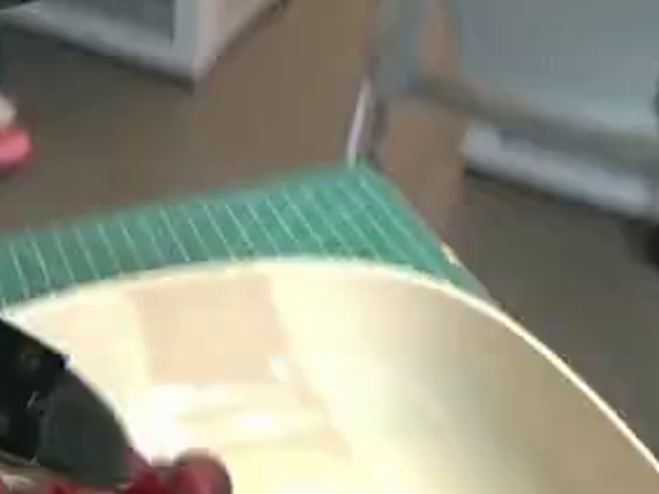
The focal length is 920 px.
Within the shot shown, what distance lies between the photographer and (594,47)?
104.8 cm

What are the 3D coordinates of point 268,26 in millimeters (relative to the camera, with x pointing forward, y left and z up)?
(2189, 146, 535)

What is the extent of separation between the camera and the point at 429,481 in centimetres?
32.0

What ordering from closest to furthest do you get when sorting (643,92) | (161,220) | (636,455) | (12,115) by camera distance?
(636,455), (161,220), (643,92), (12,115)

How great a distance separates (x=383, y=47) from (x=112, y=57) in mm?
1012

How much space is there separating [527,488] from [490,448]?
16mm

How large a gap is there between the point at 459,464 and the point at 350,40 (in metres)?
1.949

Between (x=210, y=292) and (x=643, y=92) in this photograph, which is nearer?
(x=210, y=292)

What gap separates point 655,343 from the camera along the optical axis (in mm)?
1503

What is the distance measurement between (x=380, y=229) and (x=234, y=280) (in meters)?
0.120

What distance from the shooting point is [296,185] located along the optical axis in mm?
433

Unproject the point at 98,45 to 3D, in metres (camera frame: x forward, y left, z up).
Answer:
(2.029, 0.530, 0.463)

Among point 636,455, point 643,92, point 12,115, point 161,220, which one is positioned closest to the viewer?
point 636,455

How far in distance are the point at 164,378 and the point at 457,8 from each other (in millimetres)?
853

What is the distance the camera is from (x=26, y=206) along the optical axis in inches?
60.85

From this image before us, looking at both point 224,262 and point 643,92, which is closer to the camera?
point 224,262

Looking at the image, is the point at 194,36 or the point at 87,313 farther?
the point at 194,36

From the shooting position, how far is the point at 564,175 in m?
1.768

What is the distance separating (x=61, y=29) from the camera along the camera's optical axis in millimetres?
2070

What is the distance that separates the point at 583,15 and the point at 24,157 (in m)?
1.040

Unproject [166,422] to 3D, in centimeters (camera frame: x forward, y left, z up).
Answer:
(31.1, 5.5, -5.9)

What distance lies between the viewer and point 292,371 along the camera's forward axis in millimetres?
321

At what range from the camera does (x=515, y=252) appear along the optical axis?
1.632 m
